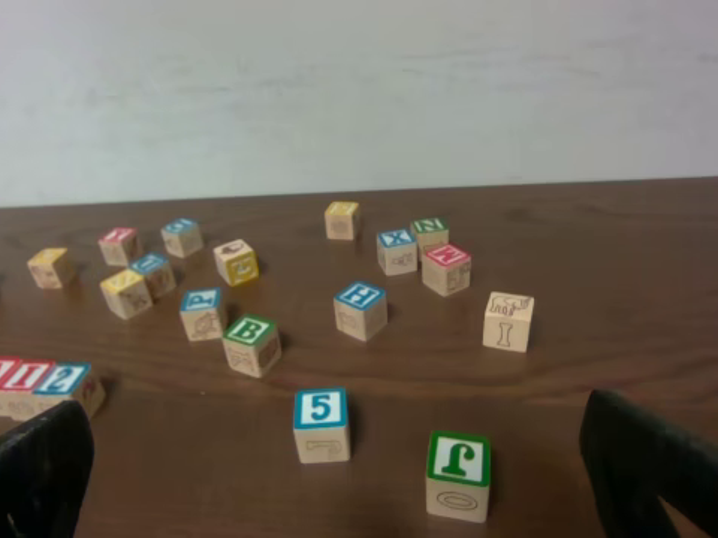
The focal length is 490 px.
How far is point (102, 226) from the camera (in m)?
0.61
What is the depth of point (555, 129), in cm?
54.3
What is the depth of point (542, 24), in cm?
49.2
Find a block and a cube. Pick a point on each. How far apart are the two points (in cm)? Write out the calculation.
Block: pixel (458, 455), depth: about 24.3 cm
Cube: pixel (507, 314), depth: about 33.1 cm
Offset across the image: about 8.5 cm
Depth offset = 33.1 - 24.3 = 8.8 cm
Straight-line distance = sqrt(offset across the image^2 + depth offset^2) = sqrt(8.5^2 + 8.8^2) = 12.2 cm
